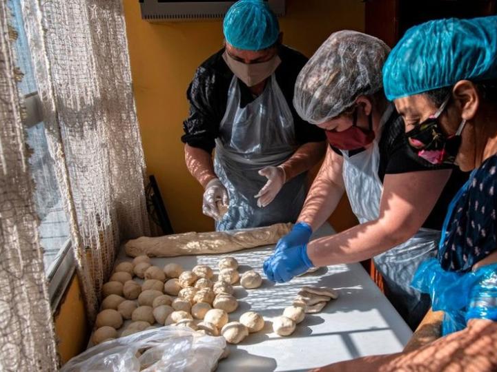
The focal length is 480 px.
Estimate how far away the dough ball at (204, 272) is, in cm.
176.7
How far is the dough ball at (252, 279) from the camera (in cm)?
170.2
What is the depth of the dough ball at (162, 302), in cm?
159.6
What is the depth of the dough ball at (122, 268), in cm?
182.2
